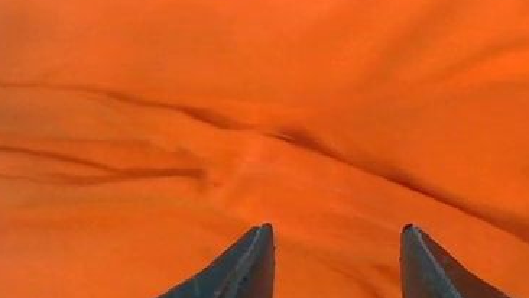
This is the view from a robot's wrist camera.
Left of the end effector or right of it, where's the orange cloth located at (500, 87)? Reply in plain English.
The orange cloth located at (500, 87)? right.
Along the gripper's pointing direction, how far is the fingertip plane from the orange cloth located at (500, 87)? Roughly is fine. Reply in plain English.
86 millimetres in the pointing direction.
